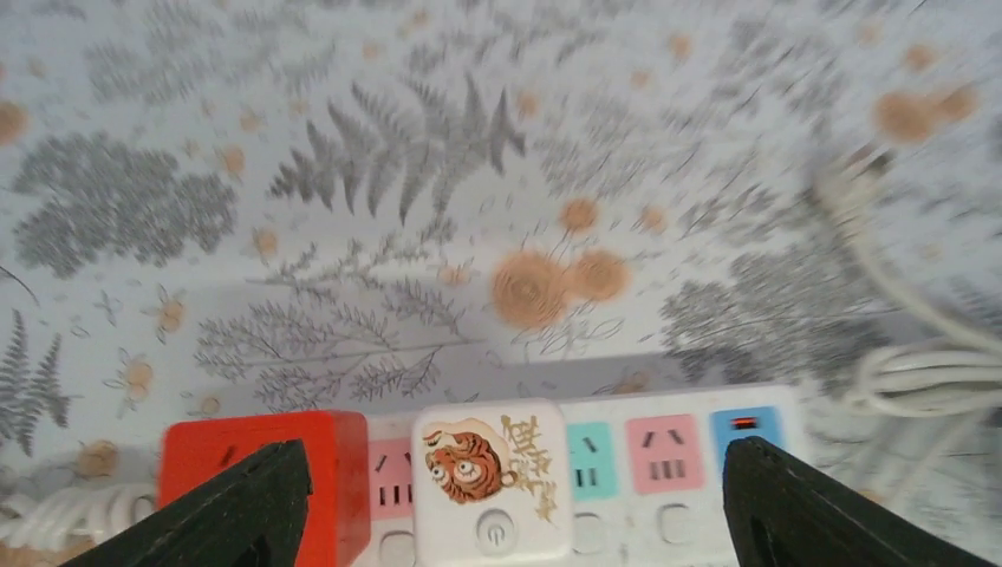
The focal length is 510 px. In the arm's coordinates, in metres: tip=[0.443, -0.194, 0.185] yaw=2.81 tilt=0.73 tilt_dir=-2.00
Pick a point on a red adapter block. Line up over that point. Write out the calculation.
Red adapter block: pixel (207, 445)
Spot straight below the gripper: (492, 451)
Gap right in the picture: about -0.099 m
Gap up in the picture: about 0.003 m
Picture right, in the arm's axes = (cos(yaw), sin(yaw)) = (cos(2.81), sin(2.81)) = (-0.946, 0.326)
Picture up, in the arm's axes = (-sin(yaw), cos(yaw)) = (-0.326, -0.946)
Move = gap right * picture right + gap up * picture up = -0.099 * (-0.946, 0.326) + 0.003 * (-0.326, -0.946) = (0.093, -0.035) m
New position = tip + move = (0.443, -0.194) + (0.093, -0.035) = (0.536, -0.229) m
Length of the move = sqrt(0.093^2 + (-0.035)^2) = 0.099 m
Lined up to begin with (within 0.02 m)? 0.099 >= 0.02, so no
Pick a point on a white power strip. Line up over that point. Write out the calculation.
White power strip: pixel (628, 484)
Spot straight below the gripper: (492, 451)
Gap right in the picture: about 0.065 m
Gap up in the picture: about -0.018 m
Picture right, in the arm's axes = (cos(yaw), sin(yaw)) = (cos(2.81), sin(2.81)) = (-0.946, 0.326)
Picture up, in the arm's axes = (-sin(yaw), cos(yaw)) = (-0.326, -0.946)
Move = gap right * picture right + gap up * picture up = 0.065 * (-0.946, 0.326) + (-0.018) * (-0.326, -0.946) = (-0.056, 0.038) m
New position = tip + move = (0.443, -0.194) + (-0.056, 0.038) = (0.387, -0.156) m
Length of the move = sqrt((-0.056)^2 + 0.038^2) = 0.068 m
Lined up to begin with (within 0.02 m)? 0.068 >= 0.02, so no
